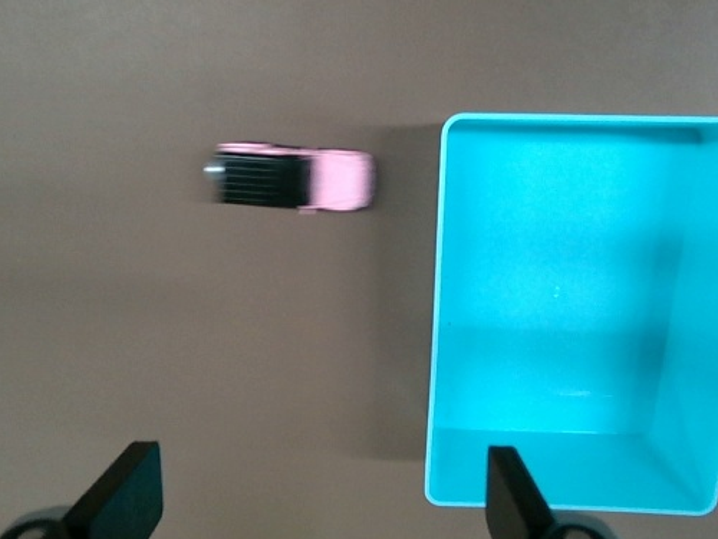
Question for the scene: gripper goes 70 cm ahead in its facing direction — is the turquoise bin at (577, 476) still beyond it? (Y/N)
N

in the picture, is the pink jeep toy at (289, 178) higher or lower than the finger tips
higher

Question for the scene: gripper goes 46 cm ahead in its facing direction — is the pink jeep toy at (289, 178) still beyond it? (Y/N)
N

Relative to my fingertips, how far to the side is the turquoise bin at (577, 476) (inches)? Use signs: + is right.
+7.7

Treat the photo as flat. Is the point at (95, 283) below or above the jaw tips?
above

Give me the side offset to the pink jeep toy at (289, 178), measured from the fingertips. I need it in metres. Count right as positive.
-0.047

